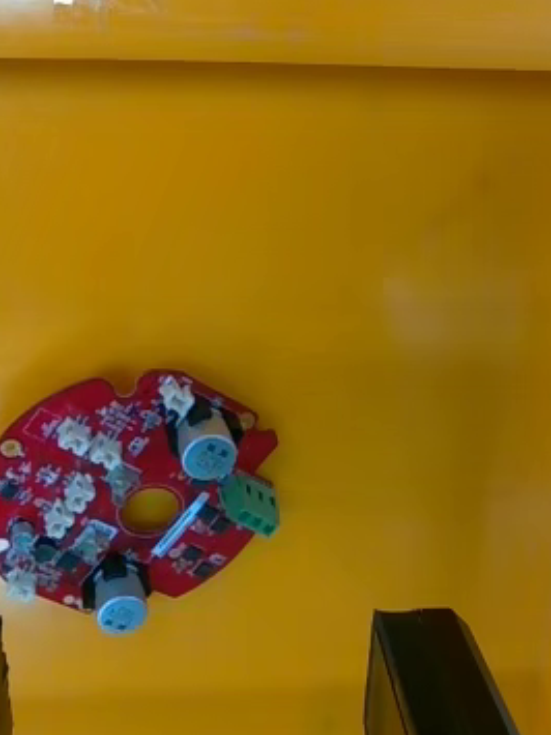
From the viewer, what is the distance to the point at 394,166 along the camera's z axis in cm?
22.7

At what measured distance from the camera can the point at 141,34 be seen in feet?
0.46

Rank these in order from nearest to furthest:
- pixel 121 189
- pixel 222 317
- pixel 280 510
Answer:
1. pixel 121 189
2. pixel 222 317
3. pixel 280 510

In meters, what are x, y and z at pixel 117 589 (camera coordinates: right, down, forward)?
(-0.049, 0.067, 0.257)

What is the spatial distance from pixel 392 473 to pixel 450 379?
3.7 cm

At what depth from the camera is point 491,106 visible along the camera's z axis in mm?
223

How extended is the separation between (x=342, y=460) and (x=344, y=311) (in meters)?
0.05

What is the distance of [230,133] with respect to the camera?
0.21 meters

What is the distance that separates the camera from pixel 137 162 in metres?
0.21

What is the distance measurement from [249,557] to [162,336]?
88 millimetres

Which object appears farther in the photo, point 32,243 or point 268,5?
point 32,243

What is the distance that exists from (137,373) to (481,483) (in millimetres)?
121

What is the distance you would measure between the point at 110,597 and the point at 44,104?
14.8 centimetres

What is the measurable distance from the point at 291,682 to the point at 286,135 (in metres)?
0.20

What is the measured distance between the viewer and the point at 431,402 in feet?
0.87

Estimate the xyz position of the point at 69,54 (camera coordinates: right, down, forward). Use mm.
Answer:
(-38, -57, 141)

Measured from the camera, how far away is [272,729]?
32.4 centimetres

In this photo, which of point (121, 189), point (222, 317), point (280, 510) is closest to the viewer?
point (121, 189)

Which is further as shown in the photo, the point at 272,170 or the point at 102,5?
the point at 272,170

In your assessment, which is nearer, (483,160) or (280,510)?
(483,160)

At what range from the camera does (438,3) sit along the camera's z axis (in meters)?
0.15

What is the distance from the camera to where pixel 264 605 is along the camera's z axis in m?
0.29

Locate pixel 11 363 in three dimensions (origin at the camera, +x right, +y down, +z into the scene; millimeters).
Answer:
(-78, -1, 237)
